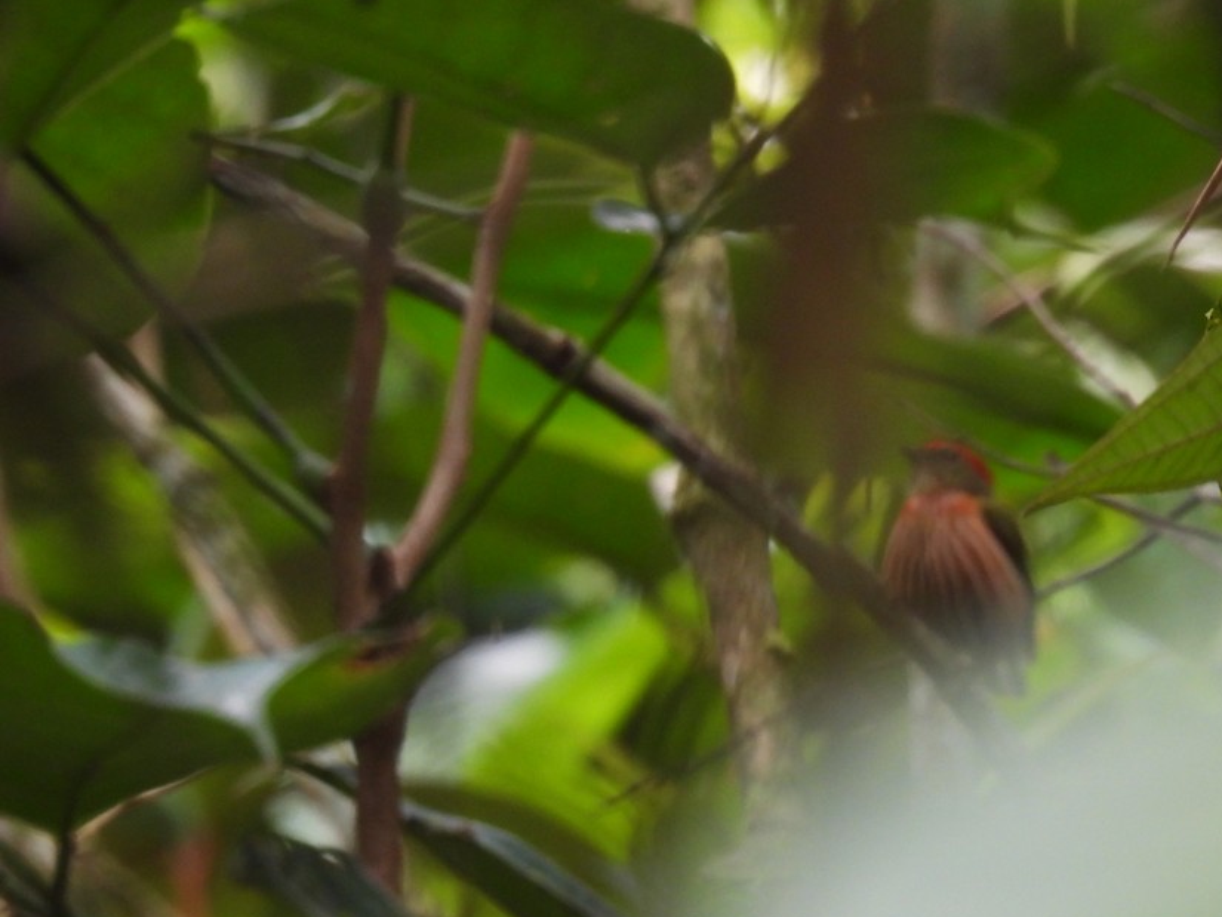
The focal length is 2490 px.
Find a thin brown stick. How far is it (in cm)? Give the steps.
Pixel: (658, 430)
Edge pixels: (216, 159), (1006, 735)
Apparent size = √((1006 − 216)² + (735 − 159)²) = 978 px
True size ≈ 36.7 cm
Depth = focal length × true size / apparent size = 2490 × 36.7 / 978 = 93.4 cm
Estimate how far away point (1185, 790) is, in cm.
47.3
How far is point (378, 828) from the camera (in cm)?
81.8
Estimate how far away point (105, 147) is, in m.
0.896
